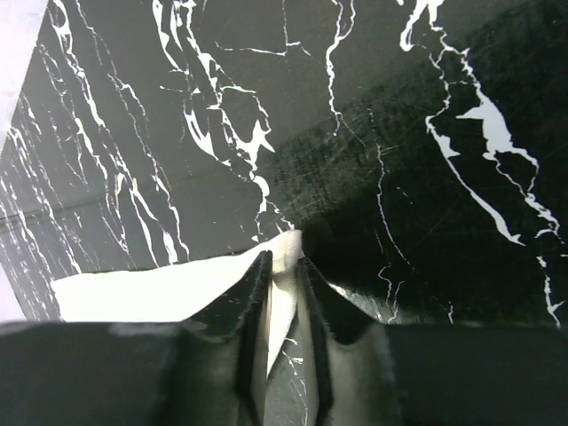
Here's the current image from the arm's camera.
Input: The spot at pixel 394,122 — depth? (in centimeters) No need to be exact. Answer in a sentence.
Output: The spot at pixel 394,122 is at a depth of 11cm.
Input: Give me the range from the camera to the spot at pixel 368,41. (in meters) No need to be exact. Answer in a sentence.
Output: The distance from the camera to the spot at pixel 368,41 is 0.11m.
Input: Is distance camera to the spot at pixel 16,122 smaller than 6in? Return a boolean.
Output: false
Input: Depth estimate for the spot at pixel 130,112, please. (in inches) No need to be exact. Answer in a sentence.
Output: The estimated depth of the spot at pixel 130,112 from the camera is 8in.
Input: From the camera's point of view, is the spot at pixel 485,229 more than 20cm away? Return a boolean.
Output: false
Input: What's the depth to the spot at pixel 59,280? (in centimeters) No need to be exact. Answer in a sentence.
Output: The camera sees the spot at pixel 59,280 at a depth of 44cm.
